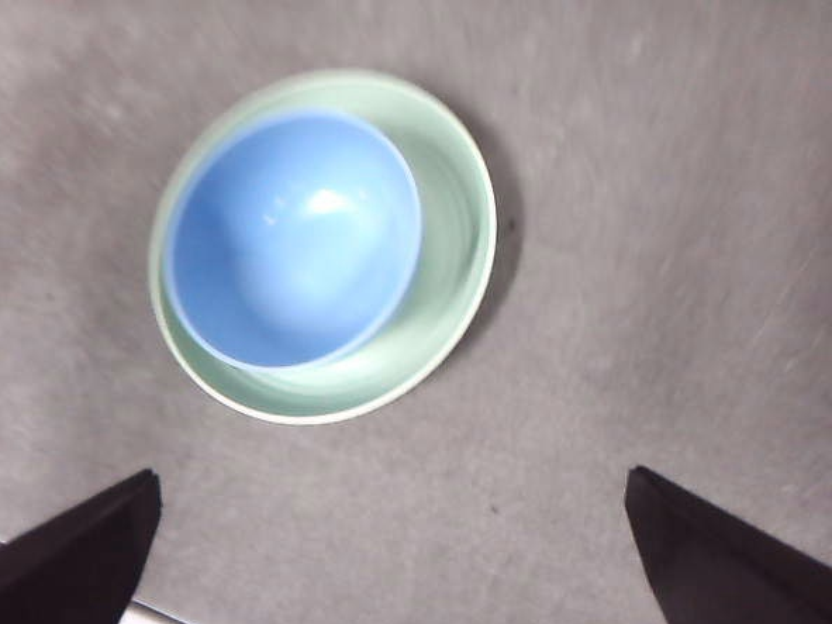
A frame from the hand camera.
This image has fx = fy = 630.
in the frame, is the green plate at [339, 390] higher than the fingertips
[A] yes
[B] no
A
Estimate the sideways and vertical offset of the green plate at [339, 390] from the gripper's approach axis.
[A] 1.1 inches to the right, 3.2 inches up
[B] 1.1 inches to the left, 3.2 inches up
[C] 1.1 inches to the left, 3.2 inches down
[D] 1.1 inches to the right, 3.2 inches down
C
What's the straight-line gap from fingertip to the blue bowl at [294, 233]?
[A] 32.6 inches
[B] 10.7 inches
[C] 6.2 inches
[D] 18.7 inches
B
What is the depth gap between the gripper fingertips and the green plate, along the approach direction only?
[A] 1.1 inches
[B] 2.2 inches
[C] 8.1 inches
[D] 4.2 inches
C
